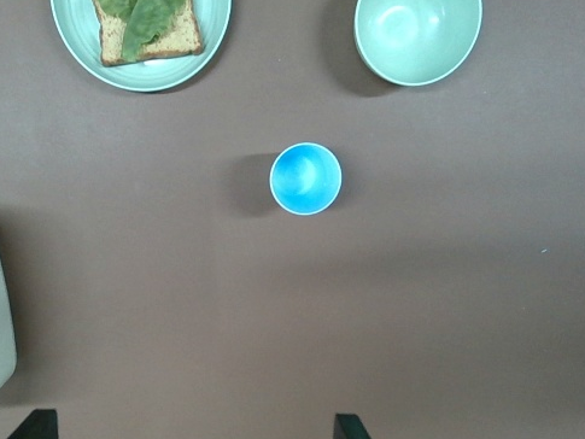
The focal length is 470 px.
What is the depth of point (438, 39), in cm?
52.8
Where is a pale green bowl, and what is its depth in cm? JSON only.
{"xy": [417, 22], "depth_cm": 53.1}
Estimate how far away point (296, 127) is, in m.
0.569
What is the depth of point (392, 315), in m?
0.630
